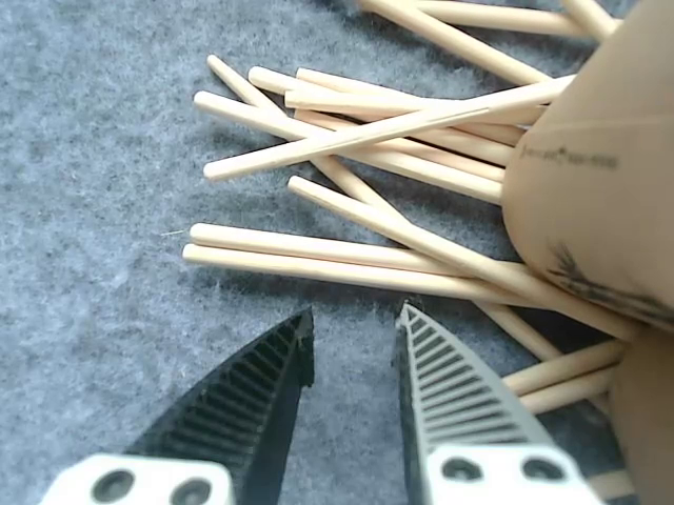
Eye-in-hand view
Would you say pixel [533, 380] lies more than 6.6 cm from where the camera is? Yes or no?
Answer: Yes.
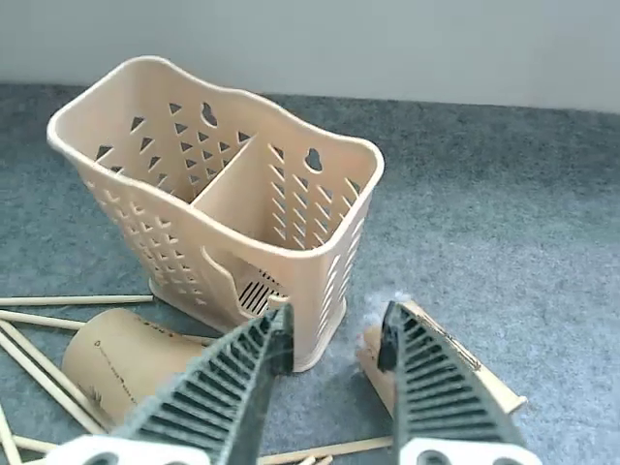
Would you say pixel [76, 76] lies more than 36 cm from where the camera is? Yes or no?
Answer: Yes.
